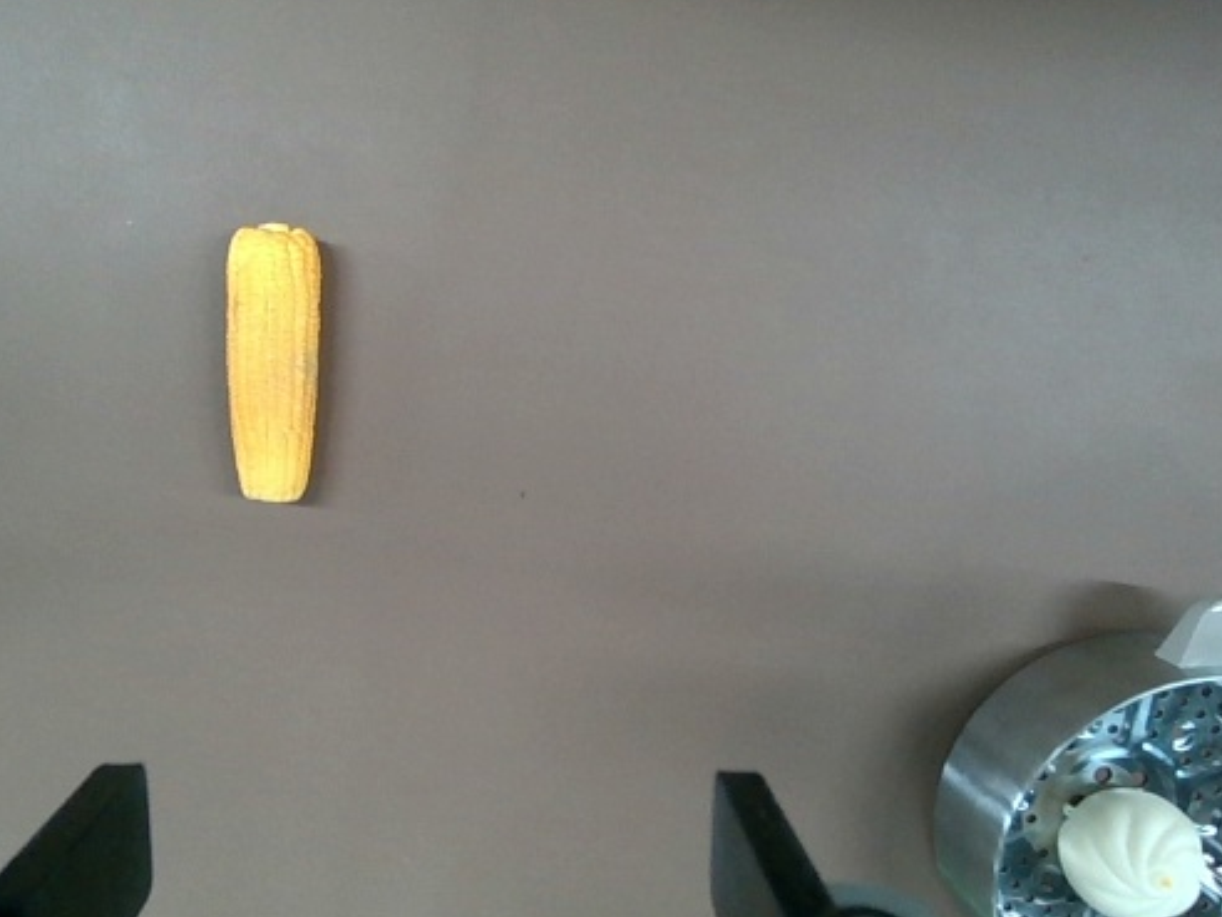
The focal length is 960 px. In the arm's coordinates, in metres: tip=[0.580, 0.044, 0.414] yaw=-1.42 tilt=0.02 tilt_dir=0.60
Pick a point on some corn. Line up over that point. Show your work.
Corn: pixel (274, 259)
Where the gripper would land: (483, 472)
Offset right in the picture ≈ -0.111 m
Offset up in the picture ≈ 0.124 m
Picture right, in the arm's axes = (cos(yaw), sin(yaw)) = (cos(-1.42), sin(-1.42)) = (0.150, -0.989)
Picture up, in the arm's axes = (-sin(yaw), cos(yaw)) = (0.989, 0.150)
Move = offset right · picture right + offset up · picture up = -0.111 · (0.150, -0.989) + 0.124 · (0.989, 0.150) = (0.106, 0.128) m
New position = tip + move = (0.580, 0.044) + (0.106, 0.128) = (0.686, 0.172) m
Length of the move = √(0.106² + 0.128²) = 0.166 m
Already lined up (within 0.02 m)? 0.166 ≥ 0.02, so no
